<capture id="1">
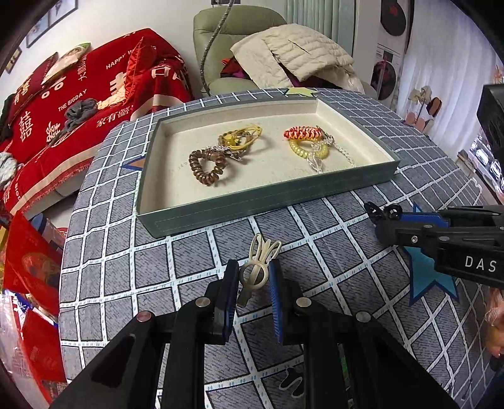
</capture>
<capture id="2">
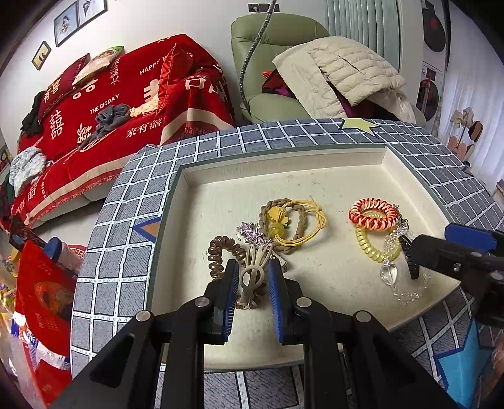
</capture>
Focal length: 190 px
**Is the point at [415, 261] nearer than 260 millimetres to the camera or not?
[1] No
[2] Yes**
2

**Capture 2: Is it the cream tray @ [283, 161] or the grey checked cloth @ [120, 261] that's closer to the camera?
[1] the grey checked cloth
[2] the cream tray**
1

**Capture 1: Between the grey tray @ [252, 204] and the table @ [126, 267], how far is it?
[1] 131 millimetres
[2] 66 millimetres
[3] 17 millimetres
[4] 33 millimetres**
1

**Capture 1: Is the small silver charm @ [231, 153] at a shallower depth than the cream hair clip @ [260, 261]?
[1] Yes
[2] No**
2

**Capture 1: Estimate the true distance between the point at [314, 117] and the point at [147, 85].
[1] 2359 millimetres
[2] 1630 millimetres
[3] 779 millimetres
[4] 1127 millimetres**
3

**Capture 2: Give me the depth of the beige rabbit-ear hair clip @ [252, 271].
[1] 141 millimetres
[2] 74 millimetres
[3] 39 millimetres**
1

